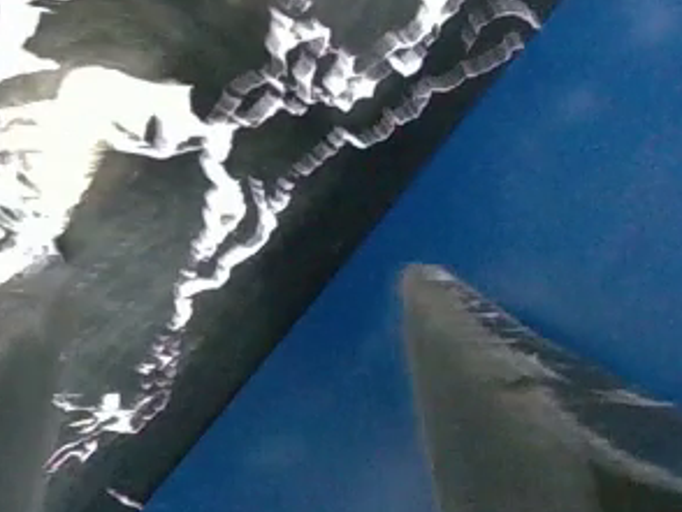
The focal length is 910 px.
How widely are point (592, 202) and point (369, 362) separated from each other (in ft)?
0.161

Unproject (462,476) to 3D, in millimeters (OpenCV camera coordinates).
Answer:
(15, 28, 120)

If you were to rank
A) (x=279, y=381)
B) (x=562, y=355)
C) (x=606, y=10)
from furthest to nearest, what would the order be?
(x=279, y=381)
(x=606, y=10)
(x=562, y=355)

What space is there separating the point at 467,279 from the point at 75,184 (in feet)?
0.227

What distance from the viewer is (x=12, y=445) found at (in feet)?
0.384

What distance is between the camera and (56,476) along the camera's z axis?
18.3 centimetres

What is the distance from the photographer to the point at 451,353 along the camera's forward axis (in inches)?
4.94

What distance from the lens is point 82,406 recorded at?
0.570 feet

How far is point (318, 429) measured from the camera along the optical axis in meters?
0.173

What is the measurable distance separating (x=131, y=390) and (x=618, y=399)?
10.8cm

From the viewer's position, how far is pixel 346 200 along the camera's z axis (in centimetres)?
17.2

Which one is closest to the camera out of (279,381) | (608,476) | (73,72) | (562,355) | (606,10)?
(608,476)

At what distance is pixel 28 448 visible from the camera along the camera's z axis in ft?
0.413

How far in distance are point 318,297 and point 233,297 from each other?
0.019 metres

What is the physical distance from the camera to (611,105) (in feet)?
0.506

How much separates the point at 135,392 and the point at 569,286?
3.34 inches

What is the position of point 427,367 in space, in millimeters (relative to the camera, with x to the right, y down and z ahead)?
(13, 16, 141)

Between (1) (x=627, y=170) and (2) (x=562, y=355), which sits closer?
(2) (x=562, y=355)

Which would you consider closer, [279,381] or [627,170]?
[627,170]

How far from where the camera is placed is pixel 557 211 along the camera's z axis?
0.506 ft

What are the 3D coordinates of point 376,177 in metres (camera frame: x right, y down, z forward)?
(0.006, -0.015, 0.171)

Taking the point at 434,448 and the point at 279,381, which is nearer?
the point at 434,448

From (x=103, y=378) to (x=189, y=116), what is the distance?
0.058m
